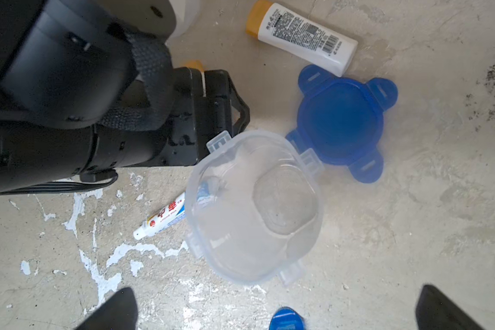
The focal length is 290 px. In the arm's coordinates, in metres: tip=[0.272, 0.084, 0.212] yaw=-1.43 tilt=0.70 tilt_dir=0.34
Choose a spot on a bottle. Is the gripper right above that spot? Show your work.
Bottle: pixel (277, 26)
Where the gripper would land: (309, 239)
Gap right in the picture ≈ -0.028 m
Gap up in the picture ≈ 0.202 m
Picture right, in the arm's axes = (cos(yaw), sin(yaw)) = (cos(-1.43), sin(-1.43)) = (0.140, -0.990)
Picture up, in the arm's axes = (-sin(yaw), cos(yaw)) = (0.990, 0.140)
Move = gap right × picture right + gap up × picture up = -0.028 × (0.140, -0.990) + 0.202 × (0.990, 0.140) = (0.196, 0.056) m
New position = tip + move = (0.272, 0.084) + (0.196, 0.056) = (0.468, 0.140) m
Distance to move = √(0.196² + 0.056²) = 0.204 m
Lined up (within 0.02 m)? 0.204 ≥ 0.02, so no
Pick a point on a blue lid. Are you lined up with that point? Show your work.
Blue lid: pixel (343, 105)
Where the gripper would land: (309, 239)
Gap right in the picture ≈ 0.038 m
Gap up in the picture ≈ 0.125 m
Picture right, in the arm's axes = (cos(yaw), sin(yaw)) = (cos(-1.43), sin(-1.43)) = (0.140, -0.990)
Picture up, in the arm's axes = (-sin(yaw), cos(yaw)) = (0.990, 0.140)
Move = gap right × picture right + gap up × picture up = 0.038 × (0.140, -0.990) + 0.125 × (0.990, 0.140) = (0.129, -0.020) m
New position = tip + move = (0.272, 0.084) + (0.129, -0.020) = (0.401, 0.064) m
Distance to move = √(0.129² + (-0.020)²) = 0.131 m
Lined up (within 0.02 m)? 0.131 ≥ 0.02, so no
